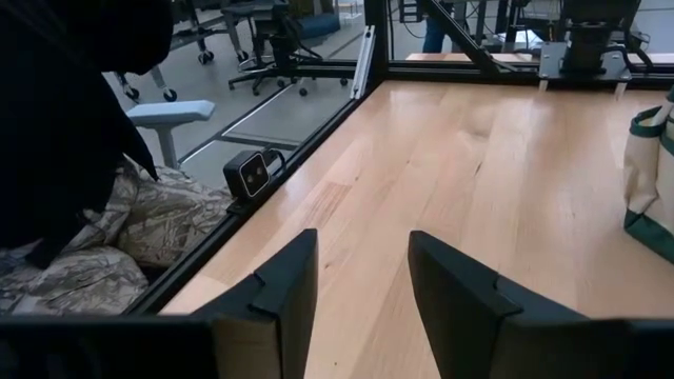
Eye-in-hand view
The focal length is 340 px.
From this vantage point, how far off is the bag at pixel [649, 151]? Measure in cm. Return JSON.
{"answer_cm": 27.4}

Measure the sideways offset of the bag at pixel [649, 151] from the jaws. Measure in cm. Return JSON. Use signs: + is right.
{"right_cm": 24.2}

